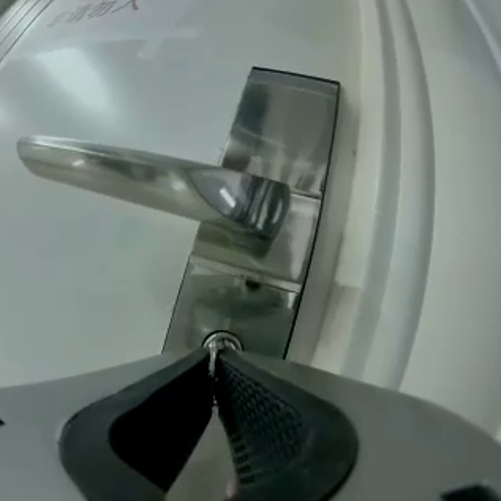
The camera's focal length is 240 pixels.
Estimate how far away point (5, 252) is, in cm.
17.2
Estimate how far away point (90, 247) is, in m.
0.16
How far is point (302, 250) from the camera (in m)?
0.12
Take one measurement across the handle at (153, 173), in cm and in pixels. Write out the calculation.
Physical size ≈ 2.1 cm
Endpoints: (145, 206), (158, 155)
Size in pixels = √((158 - 145)² + (206 - 155)²) = 53 px
